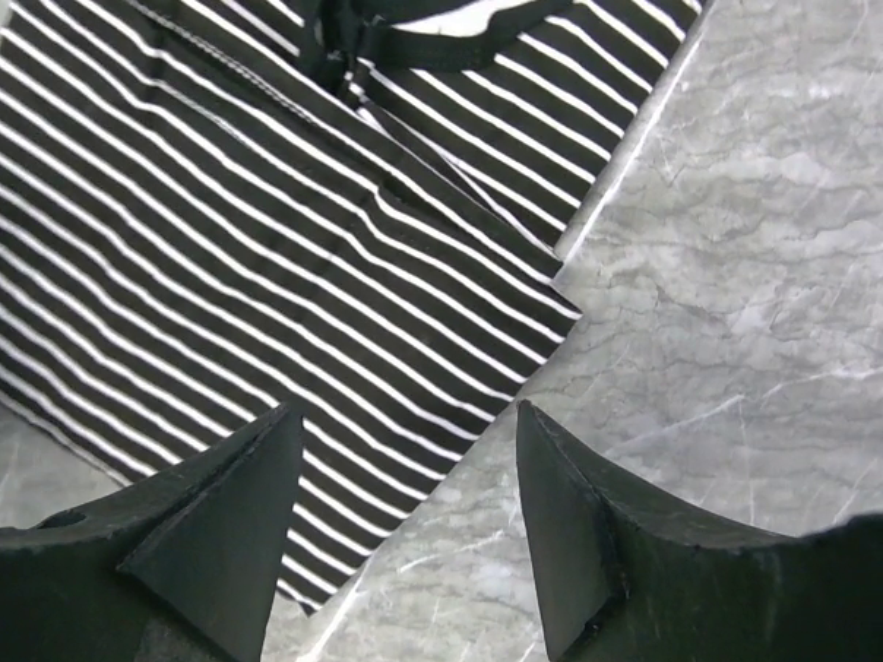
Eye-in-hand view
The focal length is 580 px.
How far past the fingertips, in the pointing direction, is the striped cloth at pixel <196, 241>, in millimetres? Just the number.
82
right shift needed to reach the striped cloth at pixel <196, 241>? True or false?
False.
